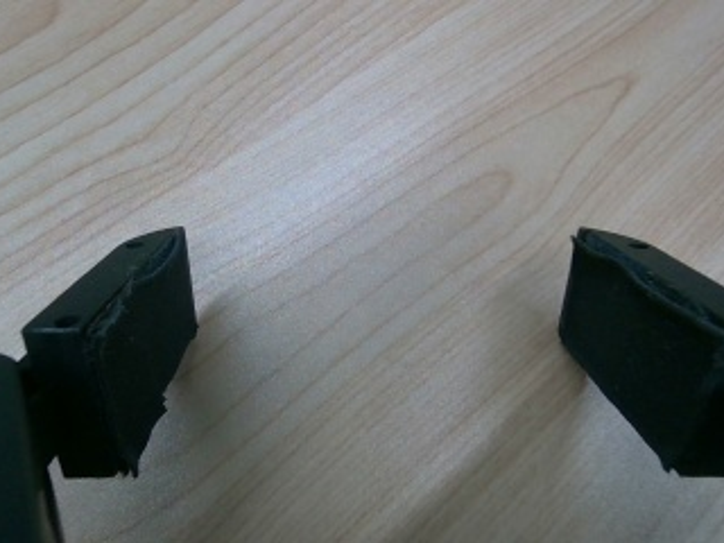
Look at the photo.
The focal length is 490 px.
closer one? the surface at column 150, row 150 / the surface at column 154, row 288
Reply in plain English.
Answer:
The surface at column 154, row 288 is the nearer one.
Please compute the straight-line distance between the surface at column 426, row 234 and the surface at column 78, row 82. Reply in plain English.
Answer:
About 10.0 cm apart.
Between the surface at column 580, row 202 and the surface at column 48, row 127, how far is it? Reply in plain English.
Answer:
Somewhere around 13.2 cm.
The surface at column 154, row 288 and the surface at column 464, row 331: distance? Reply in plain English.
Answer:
I get 6.2 cm.
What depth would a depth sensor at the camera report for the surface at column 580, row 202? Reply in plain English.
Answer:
Approximately 11.8 cm.
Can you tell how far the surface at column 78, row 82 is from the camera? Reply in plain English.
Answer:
Its depth is about 12.7 cm.
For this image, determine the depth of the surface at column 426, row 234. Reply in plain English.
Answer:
About 11.2 cm.
